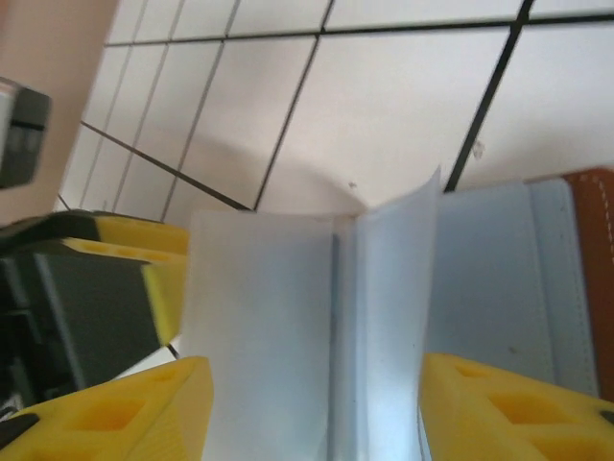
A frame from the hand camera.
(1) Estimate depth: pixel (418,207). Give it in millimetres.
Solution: 126 mm
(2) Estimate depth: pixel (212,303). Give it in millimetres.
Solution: 135 mm
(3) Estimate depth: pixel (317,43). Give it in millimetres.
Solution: 194 mm
